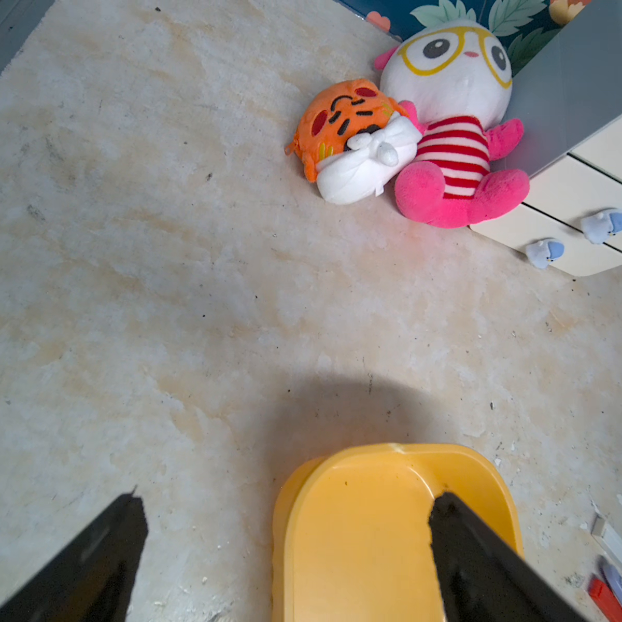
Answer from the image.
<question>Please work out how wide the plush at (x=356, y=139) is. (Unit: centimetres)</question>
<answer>9.4</answer>
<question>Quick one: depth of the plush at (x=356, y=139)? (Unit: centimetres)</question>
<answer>27.5</answer>
